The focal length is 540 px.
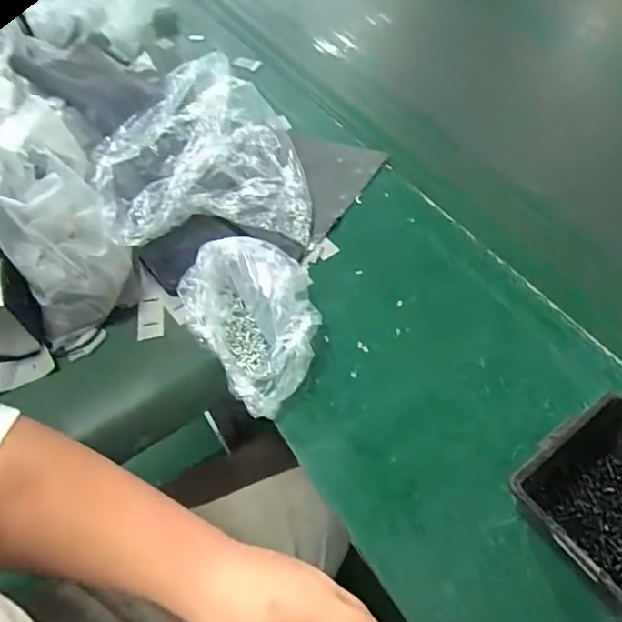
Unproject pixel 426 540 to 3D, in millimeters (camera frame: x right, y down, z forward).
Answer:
(90, 179, 417)

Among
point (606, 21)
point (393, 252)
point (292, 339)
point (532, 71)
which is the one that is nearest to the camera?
point (292, 339)

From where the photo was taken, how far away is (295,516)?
61.5 cm

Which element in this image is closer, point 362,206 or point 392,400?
point 392,400

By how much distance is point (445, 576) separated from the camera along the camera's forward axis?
15.89 inches

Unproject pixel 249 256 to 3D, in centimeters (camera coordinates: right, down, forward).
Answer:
(-5.8, -5.1, 51.0)

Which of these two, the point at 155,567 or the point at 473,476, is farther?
the point at 473,476

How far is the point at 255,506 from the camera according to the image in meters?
0.609

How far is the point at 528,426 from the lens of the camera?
457mm

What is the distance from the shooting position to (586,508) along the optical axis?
0.405 m

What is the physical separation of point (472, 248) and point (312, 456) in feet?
0.898

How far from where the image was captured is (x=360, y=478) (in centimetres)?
44.0

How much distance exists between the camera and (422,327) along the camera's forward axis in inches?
20.66

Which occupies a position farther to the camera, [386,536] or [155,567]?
[386,536]

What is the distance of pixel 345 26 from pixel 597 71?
2.051ft

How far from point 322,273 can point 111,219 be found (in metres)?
0.217

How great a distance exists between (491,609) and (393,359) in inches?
8.38

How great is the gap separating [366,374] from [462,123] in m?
1.118

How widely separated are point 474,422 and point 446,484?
61 millimetres

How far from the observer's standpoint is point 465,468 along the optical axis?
444 mm

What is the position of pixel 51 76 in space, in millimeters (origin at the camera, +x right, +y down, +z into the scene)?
(-284, -256, 586)

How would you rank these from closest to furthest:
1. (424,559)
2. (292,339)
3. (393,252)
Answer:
(424,559) < (292,339) < (393,252)

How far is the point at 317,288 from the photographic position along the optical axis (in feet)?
1.838
